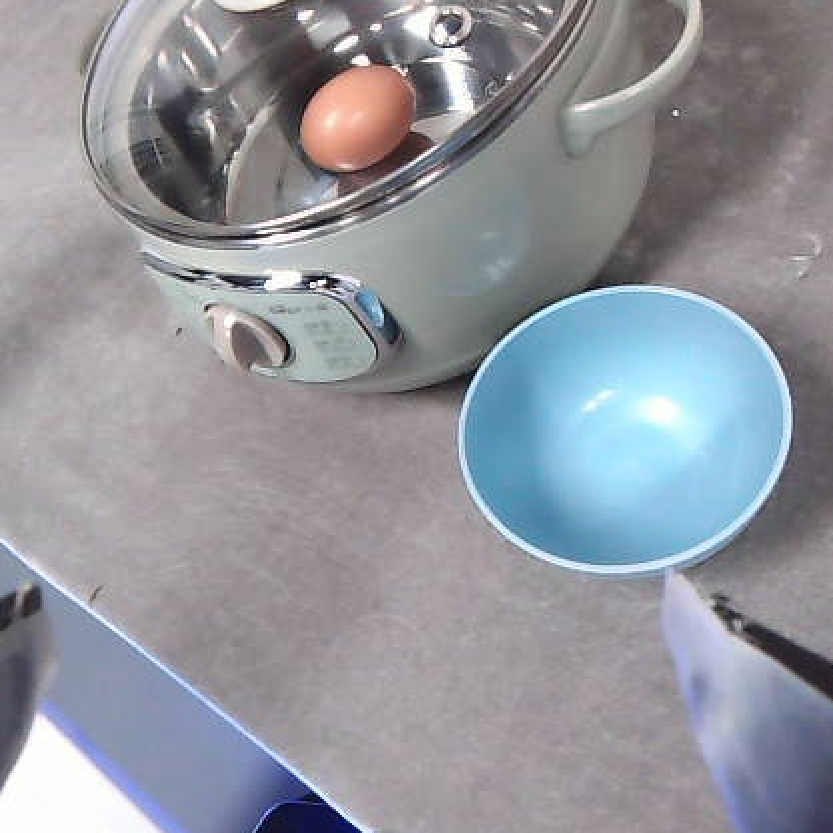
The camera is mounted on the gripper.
Operator: What is the depth gap between the gripper fingertips and the plate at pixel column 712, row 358, along the approach direction only? Answer in meters.
Robot: 0.216 metres
Operator: Please say if the steamer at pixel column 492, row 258 is on the left or right of the tool.
Robot: right
Operator: My camera shows the steamer; should I move up or down in this frame to point straight at it?
Robot: up
Operator: Sideways distance, fingertips to the plate? Answer in meters.
Robot: right 0.132 metres
Operator: Tell me the along-axis distance from the gripper's tips to the steamer. Answer in meters.
Robot: 0.238 metres
